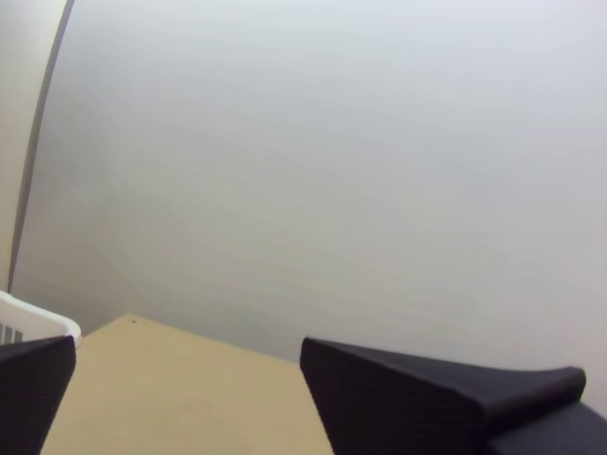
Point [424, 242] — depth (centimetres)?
66.7 centimetres
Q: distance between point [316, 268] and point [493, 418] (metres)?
0.620 metres
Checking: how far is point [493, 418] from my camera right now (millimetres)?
49 millimetres
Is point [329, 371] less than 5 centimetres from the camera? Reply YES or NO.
NO
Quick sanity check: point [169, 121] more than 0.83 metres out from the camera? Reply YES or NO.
NO
